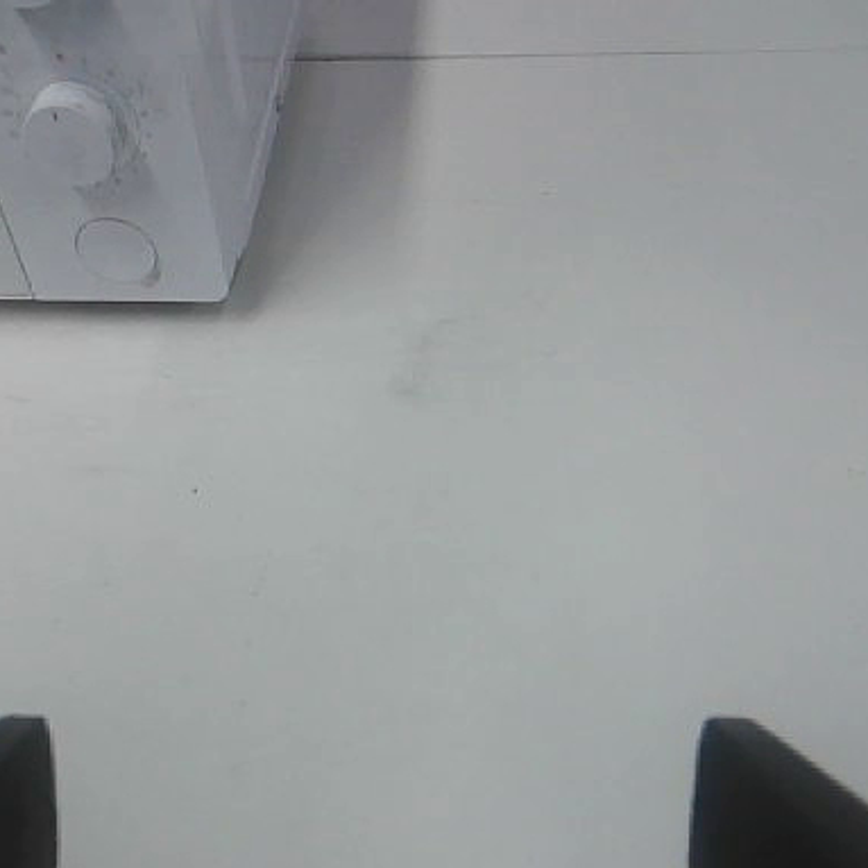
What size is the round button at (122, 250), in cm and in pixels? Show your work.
Physical size ≈ 3.5 cm
Endpoints: (78, 250), (155, 250)
Size in the image = 155 - 78 = 77 px
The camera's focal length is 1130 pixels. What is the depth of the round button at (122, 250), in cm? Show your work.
Distance = focal length · physical size / size in the image = 1130 · 3.5 / 77 = 51.4 cm
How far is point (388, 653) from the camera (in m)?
0.412
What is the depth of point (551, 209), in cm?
58.8
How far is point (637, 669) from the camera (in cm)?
40.2
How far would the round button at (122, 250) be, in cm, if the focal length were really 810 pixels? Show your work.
Distance = focal length · physical size / size in the image = 810 · 3.5 / 77 = 36.8 cm
